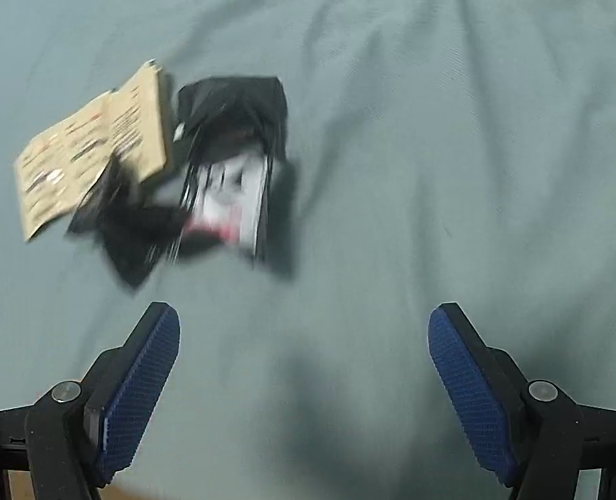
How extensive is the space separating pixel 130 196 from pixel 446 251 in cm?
16.3

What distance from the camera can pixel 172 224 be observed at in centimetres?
20.0

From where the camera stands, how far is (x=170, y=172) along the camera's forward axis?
21.6 cm

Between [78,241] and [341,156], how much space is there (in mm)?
164

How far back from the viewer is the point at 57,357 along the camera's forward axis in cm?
21.0

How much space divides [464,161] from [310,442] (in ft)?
0.499

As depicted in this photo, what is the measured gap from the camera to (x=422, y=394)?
0.171 meters

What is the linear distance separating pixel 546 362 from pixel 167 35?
0.303 meters

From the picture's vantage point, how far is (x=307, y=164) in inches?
8.08

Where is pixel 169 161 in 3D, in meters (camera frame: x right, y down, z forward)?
(-0.074, -0.046, 0.210)

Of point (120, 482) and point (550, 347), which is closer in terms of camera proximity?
point (550, 347)

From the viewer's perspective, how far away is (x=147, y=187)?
0.711ft

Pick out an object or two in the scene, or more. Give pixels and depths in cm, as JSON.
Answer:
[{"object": "blue-green bed sheet", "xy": [505, 82], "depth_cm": 19.2}, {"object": "tan printed card", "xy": [90, 149], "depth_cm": 23.3}, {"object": "loose snack packets", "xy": [230, 175], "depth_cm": 18.5}]

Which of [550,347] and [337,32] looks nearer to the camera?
[550,347]

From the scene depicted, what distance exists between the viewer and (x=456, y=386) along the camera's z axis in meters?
0.099

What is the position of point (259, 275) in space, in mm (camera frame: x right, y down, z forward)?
(-23, 13, 198)

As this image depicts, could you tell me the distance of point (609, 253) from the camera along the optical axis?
0.534 feet

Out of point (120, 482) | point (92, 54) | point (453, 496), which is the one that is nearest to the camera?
point (453, 496)
